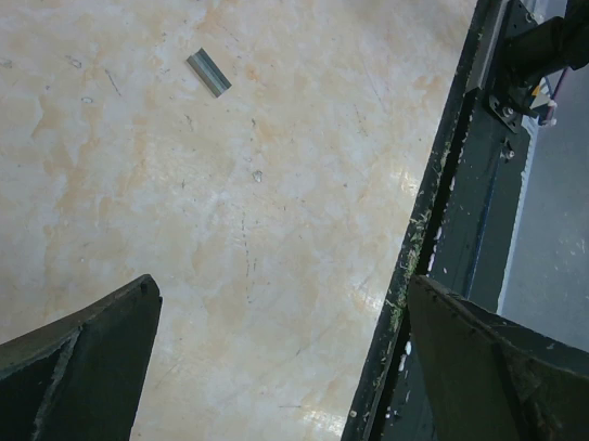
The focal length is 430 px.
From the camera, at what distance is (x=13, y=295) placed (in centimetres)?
23.1

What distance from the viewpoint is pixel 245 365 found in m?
0.30

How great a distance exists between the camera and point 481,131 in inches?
20.18

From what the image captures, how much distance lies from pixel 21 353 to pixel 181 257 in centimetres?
21.2

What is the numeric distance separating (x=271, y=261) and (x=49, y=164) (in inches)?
6.54

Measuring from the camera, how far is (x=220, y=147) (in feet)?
1.04

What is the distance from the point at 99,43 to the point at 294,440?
12.48 inches

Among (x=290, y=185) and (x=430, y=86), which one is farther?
(x=430, y=86)

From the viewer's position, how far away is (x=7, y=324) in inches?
8.96

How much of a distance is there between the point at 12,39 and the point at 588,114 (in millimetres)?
775

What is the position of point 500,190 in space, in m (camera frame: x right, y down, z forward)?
(0.247, -0.036, 0.513)

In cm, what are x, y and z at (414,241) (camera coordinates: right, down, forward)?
(12.2, 2.1, 43.3)

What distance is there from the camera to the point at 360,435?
36.1cm

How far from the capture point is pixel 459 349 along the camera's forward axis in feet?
0.34

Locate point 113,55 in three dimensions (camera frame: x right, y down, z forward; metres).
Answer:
(-0.122, -0.111, 0.283)

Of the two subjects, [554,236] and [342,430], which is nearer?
[342,430]

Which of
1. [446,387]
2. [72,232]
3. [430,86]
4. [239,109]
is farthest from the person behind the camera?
[430,86]

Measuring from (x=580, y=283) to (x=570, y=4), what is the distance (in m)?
0.36

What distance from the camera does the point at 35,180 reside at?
24.6 cm

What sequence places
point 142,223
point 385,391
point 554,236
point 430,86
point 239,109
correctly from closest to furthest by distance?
1. point 142,223
2. point 239,109
3. point 385,391
4. point 430,86
5. point 554,236

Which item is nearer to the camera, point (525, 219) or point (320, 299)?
point (320, 299)

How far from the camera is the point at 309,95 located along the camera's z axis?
375 millimetres

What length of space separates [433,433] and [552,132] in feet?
1.50
